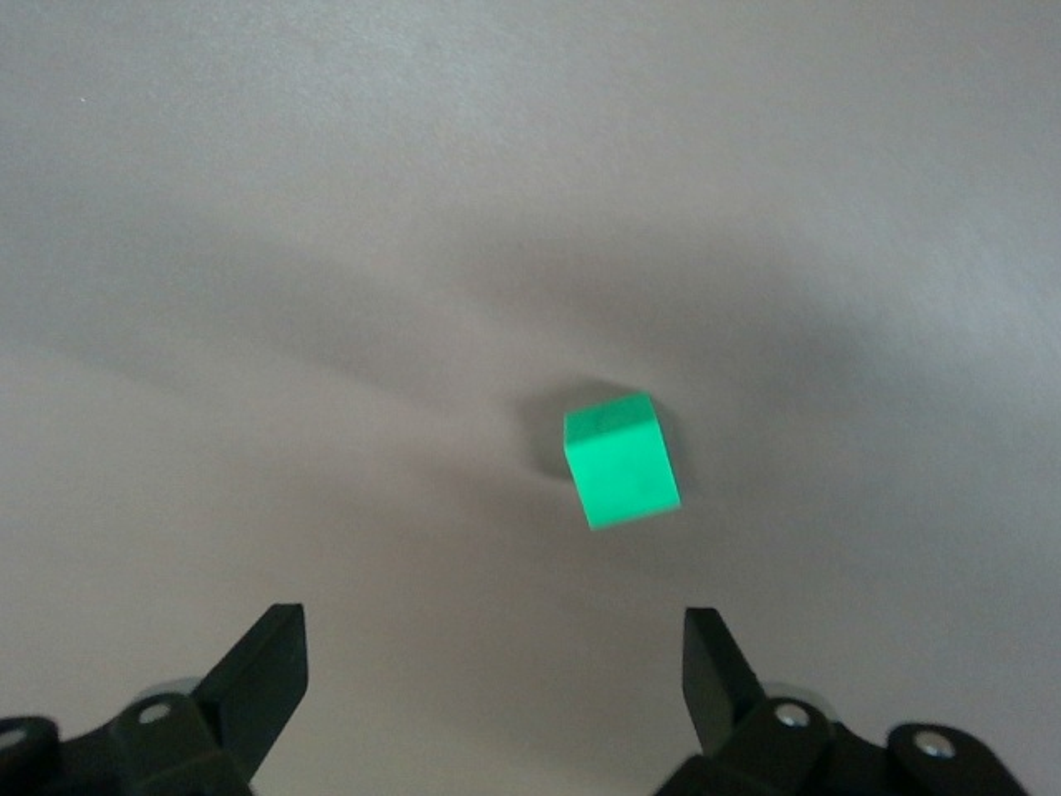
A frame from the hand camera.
* **the green cube width across:** 3.3 centimetres
